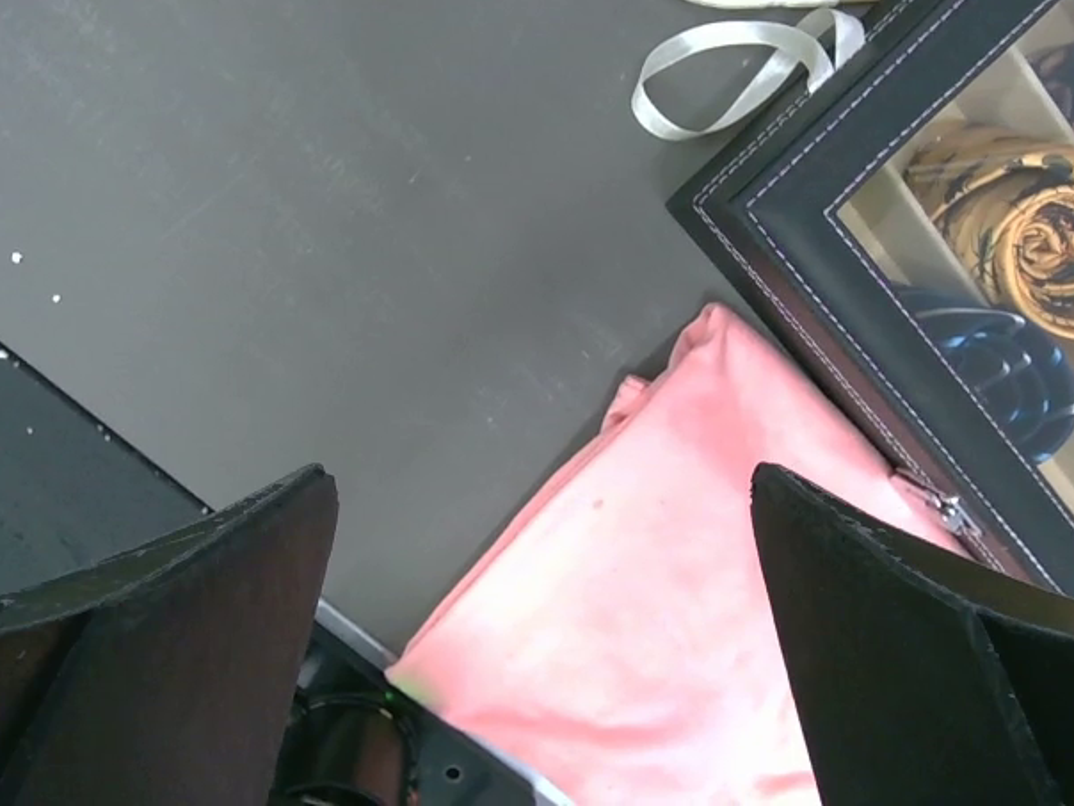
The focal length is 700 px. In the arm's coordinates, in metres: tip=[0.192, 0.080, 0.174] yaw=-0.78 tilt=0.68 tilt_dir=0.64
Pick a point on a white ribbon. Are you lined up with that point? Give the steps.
White ribbon: pixel (795, 45)
Where the gripper would land if it went straight down: (501, 357)
Error right in the picture ≈ 0.114 m
Error up in the picture ≈ 0.127 m
Picture right, in the arm's axes = (cos(yaw), sin(yaw)) = (cos(-0.78), sin(-0.78)) = (0.711, -0.703)
Picture up, in the arm's axes = (-sin(yaw), cos(yaw)) = (0.703, 0.711)
Move = error right * picture right + error up * picture up = 0.114 * (0.711, -0.703) + 0.127 * (0.703, 0.711) = (0.170, 0.010) m
New position = tip + move = (0.192, 0.080) + (0.170, 0.010) = (0.362, 0.090) m
Length of the move = sqrt(0.170^2 + 0.010^2) = 0.170 m
Lined up (within 0.02 m)? 0.170 >= 0.02, so no
